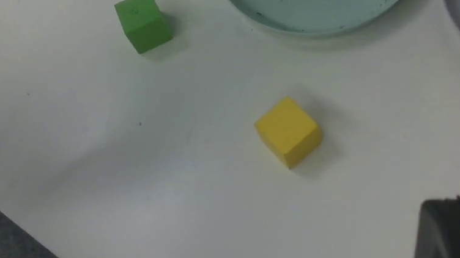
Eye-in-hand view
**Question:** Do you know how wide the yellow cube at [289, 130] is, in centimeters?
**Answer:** roughly 4.5 cm

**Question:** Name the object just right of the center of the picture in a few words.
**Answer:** a yellow cube

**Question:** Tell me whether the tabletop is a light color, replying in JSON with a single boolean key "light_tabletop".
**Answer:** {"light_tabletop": true}

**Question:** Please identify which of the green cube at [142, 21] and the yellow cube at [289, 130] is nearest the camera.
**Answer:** the yellow cube

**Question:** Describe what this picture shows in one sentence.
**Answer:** A yellow cube and a green cube sit on a pale tabletop, with part of a round, pale green dish visible at the top edge.

